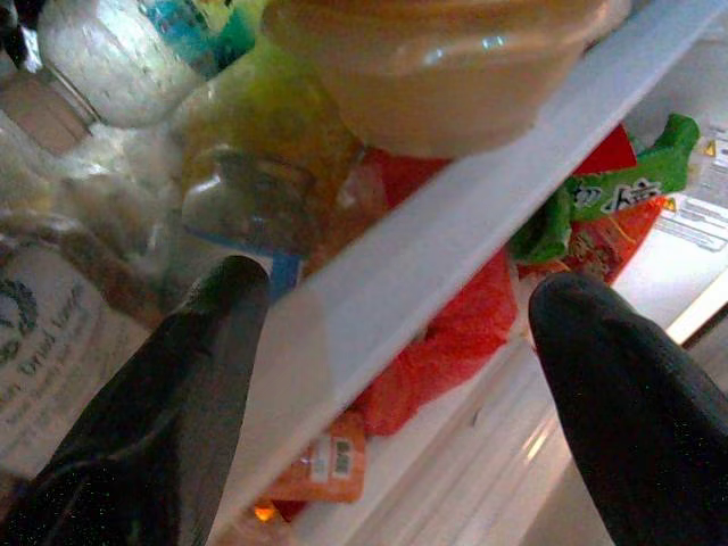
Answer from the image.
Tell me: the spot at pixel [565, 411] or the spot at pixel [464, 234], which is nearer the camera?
spot at pixel [565, 411]

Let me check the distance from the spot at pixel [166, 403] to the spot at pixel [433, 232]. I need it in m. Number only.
0.116

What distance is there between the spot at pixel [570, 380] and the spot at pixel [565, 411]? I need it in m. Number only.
0.007

